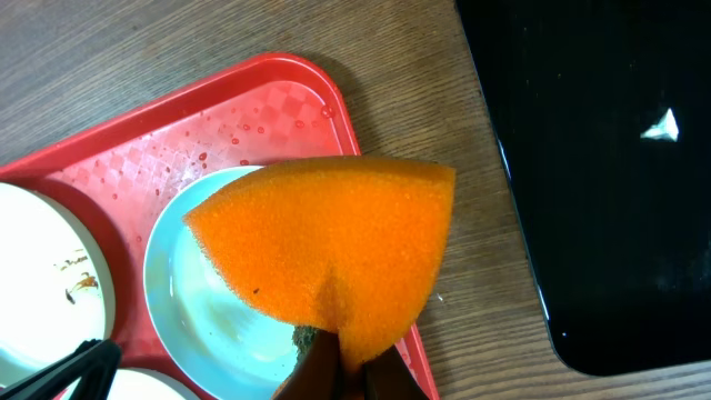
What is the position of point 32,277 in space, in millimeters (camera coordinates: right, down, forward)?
(-275, 67, 308)

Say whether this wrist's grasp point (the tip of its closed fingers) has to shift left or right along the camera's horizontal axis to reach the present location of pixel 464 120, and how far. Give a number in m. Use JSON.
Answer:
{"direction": "right", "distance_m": 0.072}

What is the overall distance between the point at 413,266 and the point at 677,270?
235mm

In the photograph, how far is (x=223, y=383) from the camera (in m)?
0.28

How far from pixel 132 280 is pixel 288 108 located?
19.2 cm

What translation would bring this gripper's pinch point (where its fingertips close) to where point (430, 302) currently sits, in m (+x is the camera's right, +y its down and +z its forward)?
(0.055, 0.038, 0.156)

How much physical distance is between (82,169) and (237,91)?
149 millimetres

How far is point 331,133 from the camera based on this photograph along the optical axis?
242 mm

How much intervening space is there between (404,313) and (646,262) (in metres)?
0.22

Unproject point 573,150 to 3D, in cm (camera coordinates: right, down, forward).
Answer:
(13.5, -2.9, 21.7)

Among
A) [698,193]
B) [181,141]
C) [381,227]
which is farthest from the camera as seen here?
[181,141]

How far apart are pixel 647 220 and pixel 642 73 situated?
0.09m

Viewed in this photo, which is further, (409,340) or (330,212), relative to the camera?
(409,340)

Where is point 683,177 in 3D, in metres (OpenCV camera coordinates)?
(0.194, -0.013, 0.209)

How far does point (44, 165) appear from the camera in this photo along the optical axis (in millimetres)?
279

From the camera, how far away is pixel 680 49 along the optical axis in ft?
0.66

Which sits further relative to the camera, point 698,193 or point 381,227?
point 698,193

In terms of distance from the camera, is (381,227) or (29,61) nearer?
(381,227)

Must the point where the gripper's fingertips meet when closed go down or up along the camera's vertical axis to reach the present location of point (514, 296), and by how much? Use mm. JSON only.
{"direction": "down", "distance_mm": 30}

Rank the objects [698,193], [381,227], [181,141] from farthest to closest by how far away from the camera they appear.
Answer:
[181,141]
[698,193]
[381,227]

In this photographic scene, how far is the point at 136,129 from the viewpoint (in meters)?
0.26

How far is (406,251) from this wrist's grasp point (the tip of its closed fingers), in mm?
34

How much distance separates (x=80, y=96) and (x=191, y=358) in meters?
0.22

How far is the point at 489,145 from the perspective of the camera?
0.747 feet

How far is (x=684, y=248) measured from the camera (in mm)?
214

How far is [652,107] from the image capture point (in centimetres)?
20.6

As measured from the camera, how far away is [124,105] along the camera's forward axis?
270mm
